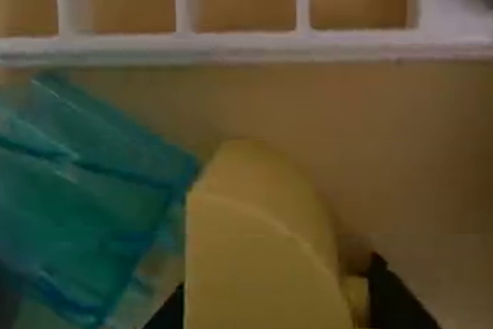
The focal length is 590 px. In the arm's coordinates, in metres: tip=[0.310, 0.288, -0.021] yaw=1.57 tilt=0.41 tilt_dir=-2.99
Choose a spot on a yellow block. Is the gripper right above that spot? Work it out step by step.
Yellow block: at (265, 323)
Spot straight below the gripper: (287, 308)
Offset right in the image: about -0.001 m
Offset up in the image: about 0.009 m (measured in the arm's xy plane; from this camera angle, the point appears below the landing spot)
Image right, in the arm's axes = (cos(yaw), sin(yaw)) = (cos(1.57), sin(1.57)) = (0.001, 1.000)
Image up, in the arm's axes = (-sin(yaw), cos(yaw)) = (-1.000, 0.001)
Move = offset right * image right + offset up * image up = -0.001 * (0.001, 1.000) + 0.009 * (-1.000, 0.001) = (-0.009, -0.001) m
New position = tip + move = (0.310, 0.288) + (-0.009, -0.001) = (0.301, 0.287) m
Distance to move = sqrt((-0.009)^2 + (-0.001)^2) = 0.009 m
Lined up (within 0.02 m)? 0.009 < 0.02, so yes
